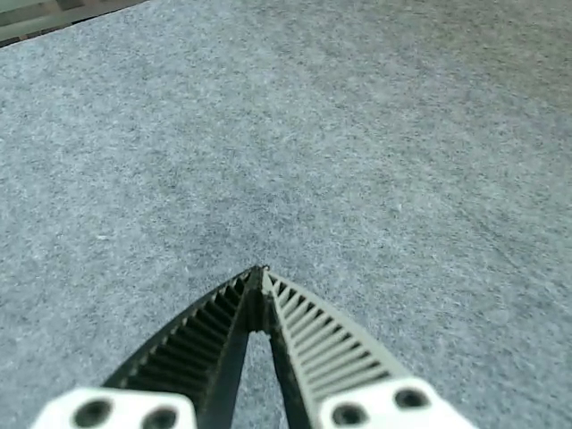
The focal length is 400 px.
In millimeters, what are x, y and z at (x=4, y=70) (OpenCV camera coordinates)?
(-213, -110, 303)

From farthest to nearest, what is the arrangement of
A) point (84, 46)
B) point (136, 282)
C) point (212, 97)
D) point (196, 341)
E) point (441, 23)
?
point (441, 23), point (84, 46), point (212, 97), point (136, 282), point (196, 341)

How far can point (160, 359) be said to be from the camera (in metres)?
0.090

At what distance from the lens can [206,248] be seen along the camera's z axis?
0.219 meters

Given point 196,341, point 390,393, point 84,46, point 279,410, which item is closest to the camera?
point 390,393

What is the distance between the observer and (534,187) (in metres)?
0.249

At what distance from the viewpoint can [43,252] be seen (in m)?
0.216

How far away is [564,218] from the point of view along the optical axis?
236mm

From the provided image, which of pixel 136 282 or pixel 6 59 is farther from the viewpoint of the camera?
pixel 6 59

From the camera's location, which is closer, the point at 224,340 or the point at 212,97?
the point at 224,340

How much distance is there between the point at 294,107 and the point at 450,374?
0.634 feet

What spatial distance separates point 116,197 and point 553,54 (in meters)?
0.357

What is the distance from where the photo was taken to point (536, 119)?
28.5 cm

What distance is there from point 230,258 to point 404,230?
9.9 cm

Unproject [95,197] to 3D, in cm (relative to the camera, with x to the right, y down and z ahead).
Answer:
(-11.2, -1.0, 23.7)

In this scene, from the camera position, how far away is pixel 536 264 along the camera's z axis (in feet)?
0.715

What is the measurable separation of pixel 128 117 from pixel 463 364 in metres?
0.250

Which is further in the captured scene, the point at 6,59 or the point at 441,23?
the point at 441,23

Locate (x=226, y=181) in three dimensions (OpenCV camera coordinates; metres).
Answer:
(-0.036, -0.020, 0.246)

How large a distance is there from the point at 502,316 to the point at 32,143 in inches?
11.56

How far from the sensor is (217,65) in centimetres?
31.2

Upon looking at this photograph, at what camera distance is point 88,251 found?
0.711ft

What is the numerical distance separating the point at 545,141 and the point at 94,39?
1.139 ft
